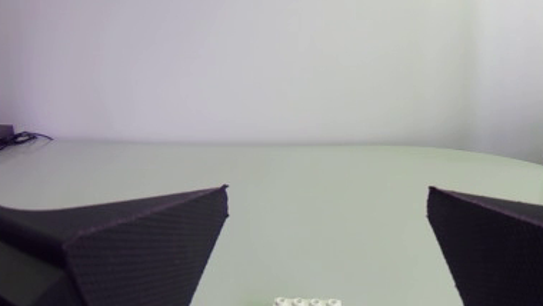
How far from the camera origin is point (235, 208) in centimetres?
51.6

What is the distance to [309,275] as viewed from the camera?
349mm

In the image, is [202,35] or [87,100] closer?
[202,35]

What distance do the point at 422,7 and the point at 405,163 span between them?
14.90 inches

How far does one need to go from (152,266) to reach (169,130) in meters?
0.832

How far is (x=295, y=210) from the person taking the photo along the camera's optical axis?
1.635ft

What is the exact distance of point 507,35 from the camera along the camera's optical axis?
0.635 m

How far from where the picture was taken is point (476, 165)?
58.9 cm

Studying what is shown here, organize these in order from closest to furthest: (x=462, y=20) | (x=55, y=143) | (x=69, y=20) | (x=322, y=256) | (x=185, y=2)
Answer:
(x=322, y=256), (x=462, y=20), (x=185, y=2), (x=69, y=20), (x=55, y=143)

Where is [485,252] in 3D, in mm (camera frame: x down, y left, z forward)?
(27, -52, 66)

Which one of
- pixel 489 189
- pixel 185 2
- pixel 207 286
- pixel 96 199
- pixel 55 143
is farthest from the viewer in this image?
pixel 55 143

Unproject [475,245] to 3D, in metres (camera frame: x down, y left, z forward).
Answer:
(0.026, -0.052, 0.071)

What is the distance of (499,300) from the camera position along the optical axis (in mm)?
59

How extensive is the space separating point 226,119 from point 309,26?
31.0 centimetres

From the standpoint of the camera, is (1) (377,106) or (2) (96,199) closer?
(2) (96,199)

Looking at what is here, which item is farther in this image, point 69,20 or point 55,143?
point 55,143

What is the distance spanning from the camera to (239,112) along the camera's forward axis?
81.5 cm

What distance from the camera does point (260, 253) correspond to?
0.396 m

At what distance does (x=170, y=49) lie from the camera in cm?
79.0

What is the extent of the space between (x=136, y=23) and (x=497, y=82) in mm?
981

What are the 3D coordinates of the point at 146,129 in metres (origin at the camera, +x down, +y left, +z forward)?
(-0.057, 0.357, 0.876)

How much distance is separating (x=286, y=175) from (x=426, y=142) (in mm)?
394

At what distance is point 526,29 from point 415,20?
333mm
